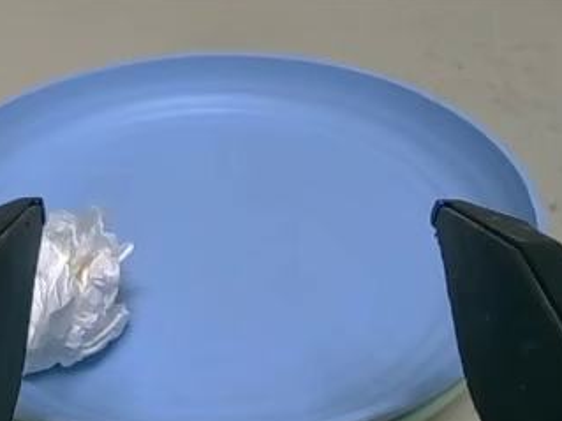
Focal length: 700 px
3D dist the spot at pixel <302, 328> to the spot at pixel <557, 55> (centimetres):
26.4
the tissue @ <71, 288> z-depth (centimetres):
16.5
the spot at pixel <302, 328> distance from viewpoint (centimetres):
19.4
